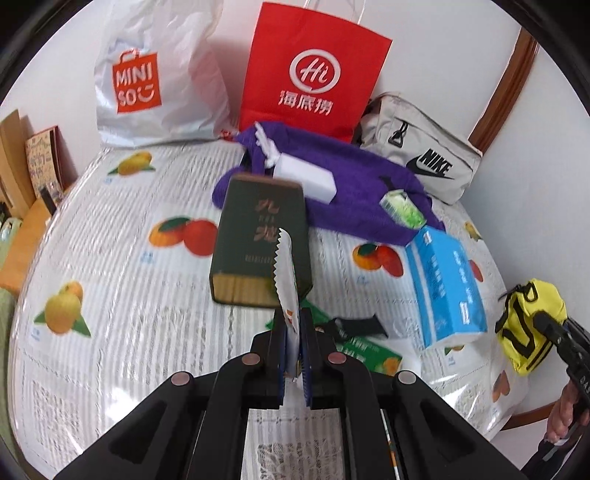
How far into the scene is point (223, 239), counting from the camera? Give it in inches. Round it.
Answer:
Maybe 7 in.
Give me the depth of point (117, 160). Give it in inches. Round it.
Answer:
Looks like 11 in.
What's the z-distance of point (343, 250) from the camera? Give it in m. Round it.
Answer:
Roughly 0.28 m from the viewpoint.
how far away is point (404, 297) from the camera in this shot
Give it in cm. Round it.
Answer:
Point (404, 297) sits about 27 cm away.
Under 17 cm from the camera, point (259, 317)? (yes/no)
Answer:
no
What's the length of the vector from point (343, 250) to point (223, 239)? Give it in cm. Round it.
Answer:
16 cm
